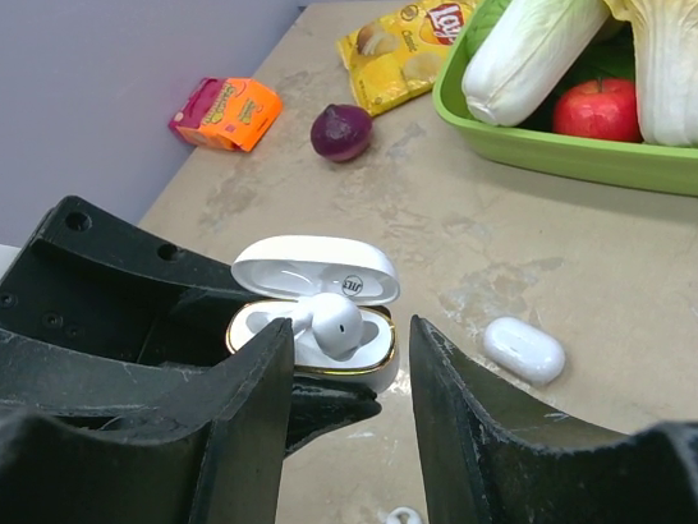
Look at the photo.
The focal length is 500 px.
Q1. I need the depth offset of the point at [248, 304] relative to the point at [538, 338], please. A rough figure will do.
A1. -233 millimetres, approximately.

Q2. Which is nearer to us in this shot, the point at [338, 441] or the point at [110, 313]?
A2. It looks like the point at [110, 313] is nearer.

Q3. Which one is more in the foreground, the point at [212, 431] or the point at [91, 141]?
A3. The point at [212, 431].

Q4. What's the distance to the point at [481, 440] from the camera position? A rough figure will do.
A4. 66 millimetres or so.

